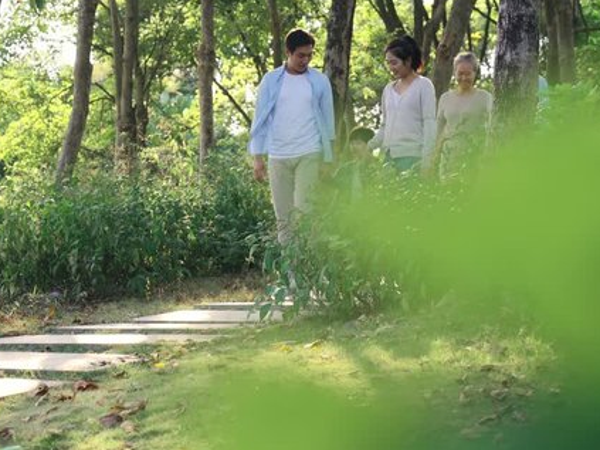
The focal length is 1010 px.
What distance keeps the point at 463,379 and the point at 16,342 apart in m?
5.17

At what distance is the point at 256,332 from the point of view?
6437 millimetres

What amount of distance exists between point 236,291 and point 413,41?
363cm

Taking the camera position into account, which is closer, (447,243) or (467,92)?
(447,243)

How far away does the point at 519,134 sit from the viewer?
72 centimetres

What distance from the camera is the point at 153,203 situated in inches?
454

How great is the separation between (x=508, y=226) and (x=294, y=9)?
28.6 meters

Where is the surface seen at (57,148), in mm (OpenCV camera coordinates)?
(-8281, -2615, 34325)

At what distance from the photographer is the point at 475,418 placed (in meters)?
1.00

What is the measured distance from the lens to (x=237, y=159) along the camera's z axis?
46.0 feet

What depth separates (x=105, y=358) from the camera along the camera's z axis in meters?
6.32

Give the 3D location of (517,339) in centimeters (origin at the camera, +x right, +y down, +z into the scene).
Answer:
(25, 13, 116)

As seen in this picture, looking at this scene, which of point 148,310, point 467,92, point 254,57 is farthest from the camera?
point 254,57

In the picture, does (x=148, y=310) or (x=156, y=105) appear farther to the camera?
(x=156, y=105)

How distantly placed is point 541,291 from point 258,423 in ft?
0.66

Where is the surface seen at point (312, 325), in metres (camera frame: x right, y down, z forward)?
(0.08, 0.63, 6.28)

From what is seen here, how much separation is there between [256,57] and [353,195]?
86.2 ft

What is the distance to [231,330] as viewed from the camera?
6.94 metres

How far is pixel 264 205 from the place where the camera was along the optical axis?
12.5 metres

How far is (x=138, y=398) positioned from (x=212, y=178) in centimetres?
854

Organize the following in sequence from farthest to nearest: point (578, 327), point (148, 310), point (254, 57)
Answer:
1. point (254, 57)
2. point (148, 310)
3. point (578, 327)

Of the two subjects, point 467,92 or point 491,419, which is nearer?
point 491,419

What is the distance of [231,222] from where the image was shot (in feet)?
39.5
